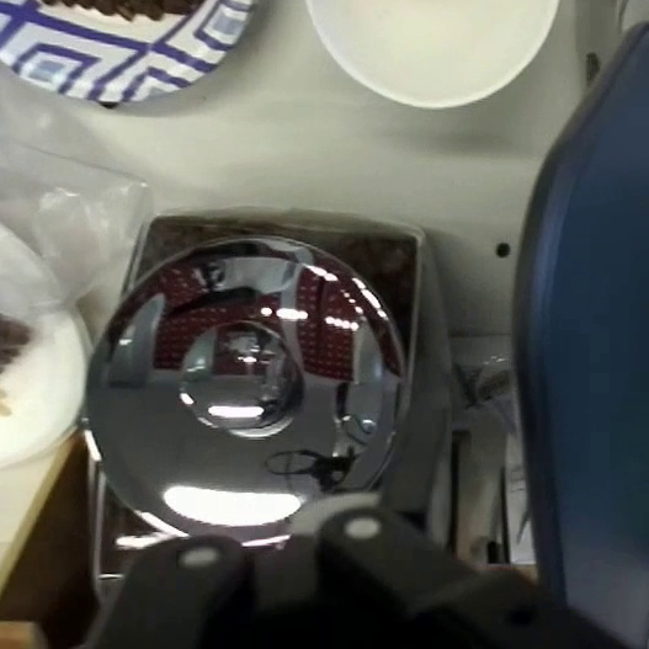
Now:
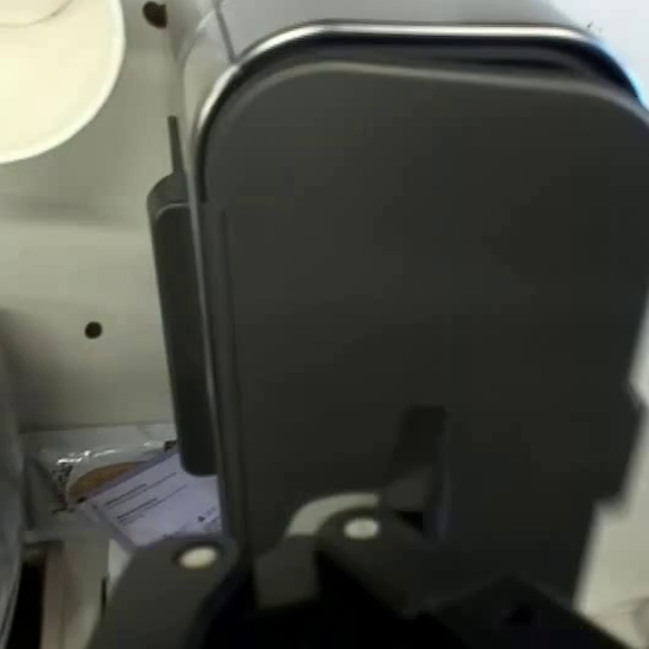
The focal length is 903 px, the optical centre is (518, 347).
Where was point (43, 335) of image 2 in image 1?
[466, 254]
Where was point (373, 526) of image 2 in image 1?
on the gripper
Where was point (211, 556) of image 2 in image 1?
on the gripper
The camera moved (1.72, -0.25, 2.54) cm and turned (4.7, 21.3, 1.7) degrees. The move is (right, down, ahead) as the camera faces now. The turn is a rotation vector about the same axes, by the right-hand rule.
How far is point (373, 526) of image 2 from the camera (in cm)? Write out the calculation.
In image 1: it moves with the camera, so can't triangulate
Depth ≈ 11.5 cm
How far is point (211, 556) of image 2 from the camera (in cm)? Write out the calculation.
In image 1: it moves with the camera, so can't triangulate
Depth ≈ 10.7 cm
